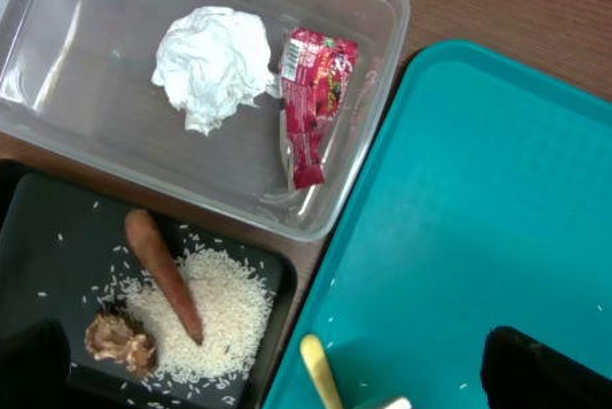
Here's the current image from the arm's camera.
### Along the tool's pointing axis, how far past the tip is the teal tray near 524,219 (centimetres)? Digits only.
27.4

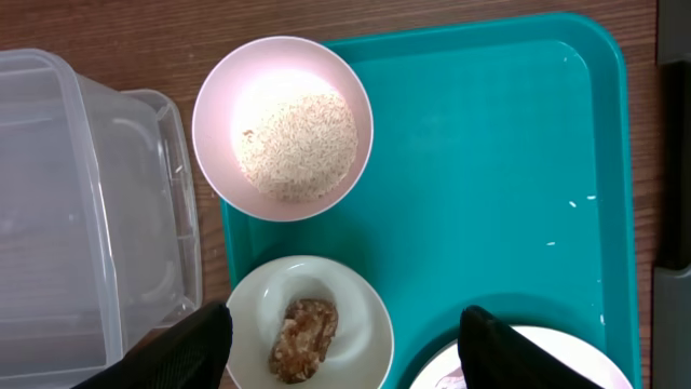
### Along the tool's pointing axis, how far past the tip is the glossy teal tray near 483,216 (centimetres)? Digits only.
16.7

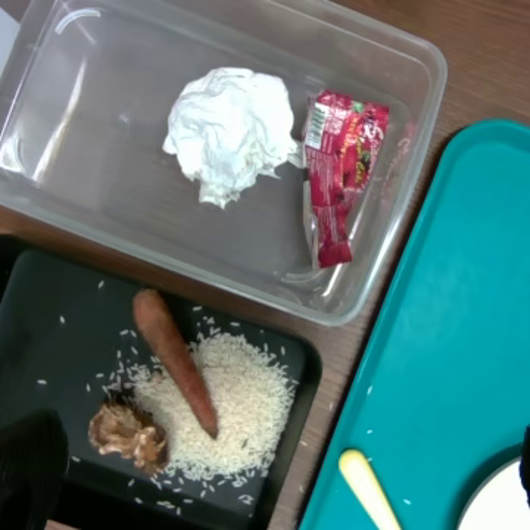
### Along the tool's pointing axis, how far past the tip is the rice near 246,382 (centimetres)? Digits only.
23.3

